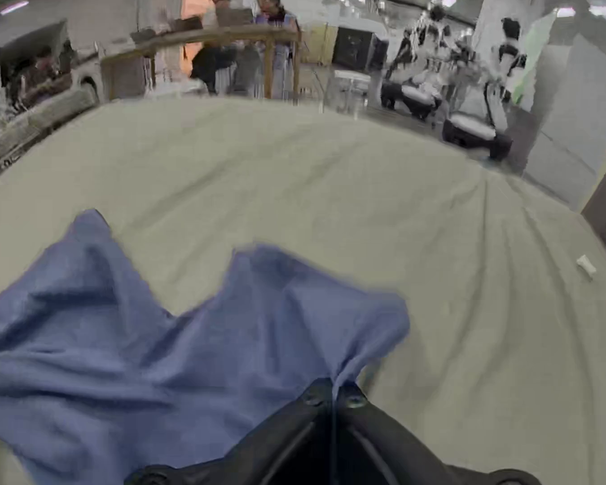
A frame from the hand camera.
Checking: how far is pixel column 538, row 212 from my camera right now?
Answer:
41.7 centimetres
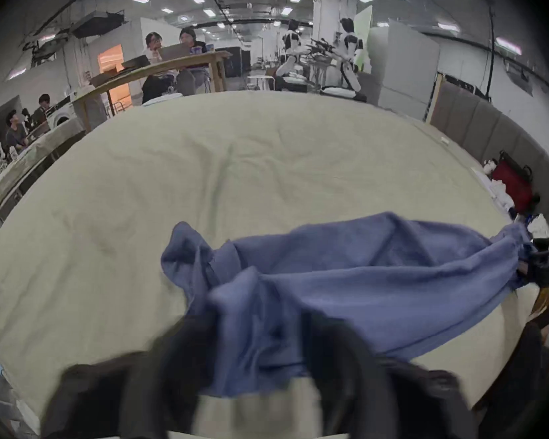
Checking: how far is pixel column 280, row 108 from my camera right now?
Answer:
53.2 centimetres
